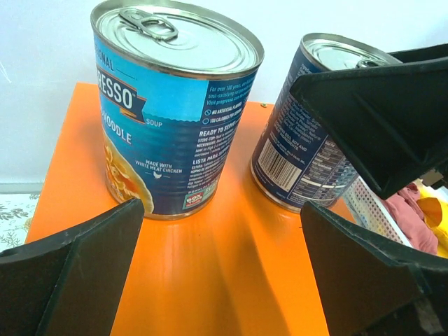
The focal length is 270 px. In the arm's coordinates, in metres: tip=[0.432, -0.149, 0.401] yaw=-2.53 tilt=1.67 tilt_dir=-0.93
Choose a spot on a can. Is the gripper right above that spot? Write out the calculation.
Can: pixel (178, 64)
Where the gripper would land: (202, 246)
Error right in the picture ≈ -0.034 m
Error up in the picture ≈ 0.021 m
Picture right, in the arm's axes = (cos(yaw), sin(yaw)) = (cos(-2.53), sin(-2.53)) = (-0.819, -0.574)
Picture up, in the arm's axes = (-sin(yaw), cos(yaw)) = (0.574, -0.819)
Move = error right · picture right + error up · picture up = -0.034 · (-0.819, -0.574) + 0.021 · (0.574, -0.819) = (0.040, 0.002) m
New position = tip + move = (0.432, -0.149) + (0.040, 0.002) = (0.472, -0.147) m
Length of the move = √(0.040² + 0.002²) = 0.040 m
Lined up (within 0.02 m)? 0.040 ≥ 0.02, so no
